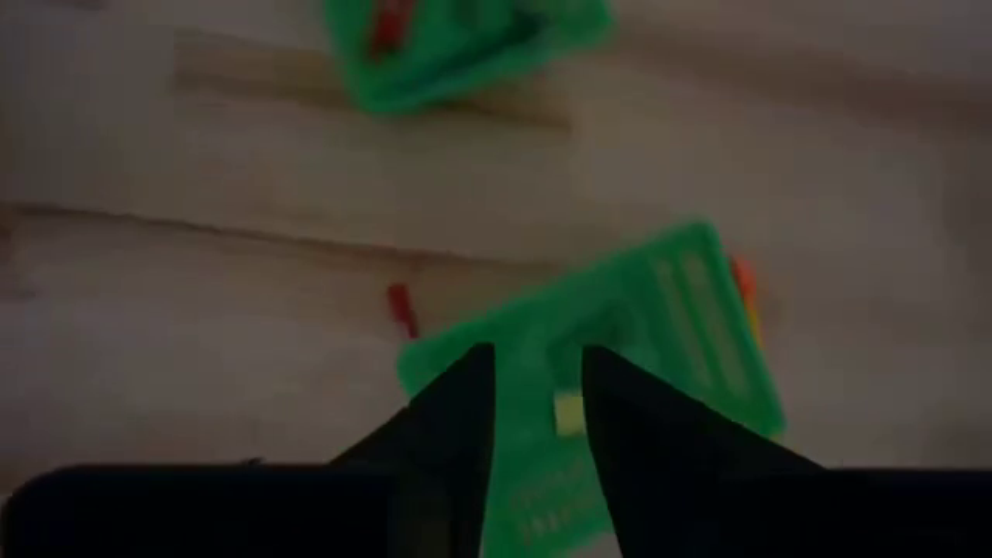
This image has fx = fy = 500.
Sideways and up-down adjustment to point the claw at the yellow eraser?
0.027 m right, 0.106 m down
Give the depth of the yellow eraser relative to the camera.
0.272 m
